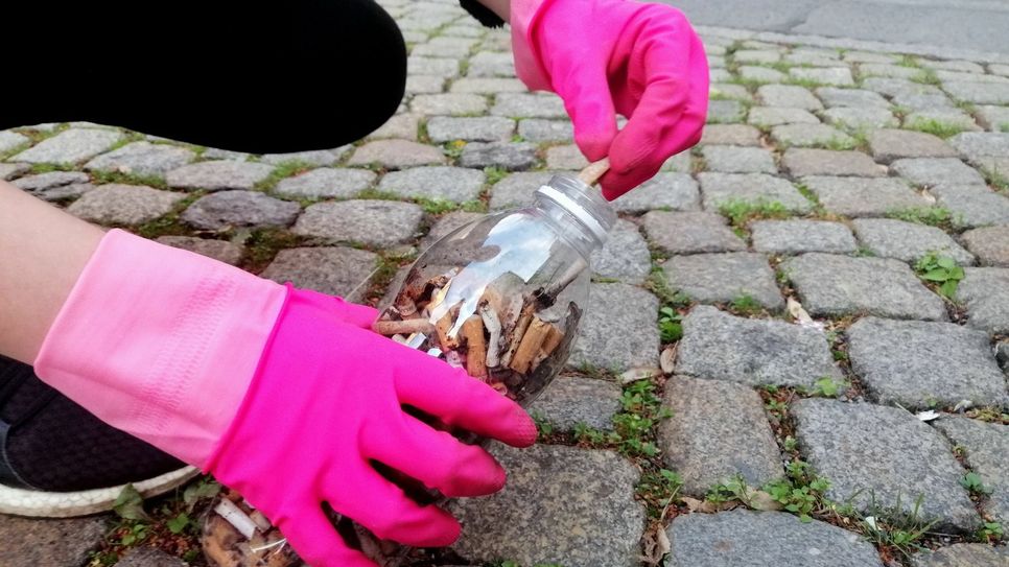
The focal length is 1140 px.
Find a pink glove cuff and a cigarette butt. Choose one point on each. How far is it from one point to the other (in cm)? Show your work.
Pink glove cuff: at (160, 343), depth ≈ 43.2 cm
Cigarette butt: at (475, 347), depth ≈ 49.5 cm
Difference in the image plane ≈ 11.8 cm
Depth difference = 49.5 − 43.2 = 6.3 cm
Straight-line distance = √(difference in the image plane² + depth difference²) = √(11.8² + 6.3²) = 13.4 cm
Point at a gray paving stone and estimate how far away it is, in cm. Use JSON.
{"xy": [884, 461], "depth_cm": 56.7}
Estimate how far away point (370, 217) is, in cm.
81.6
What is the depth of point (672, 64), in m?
0.581
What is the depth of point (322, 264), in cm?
73.8
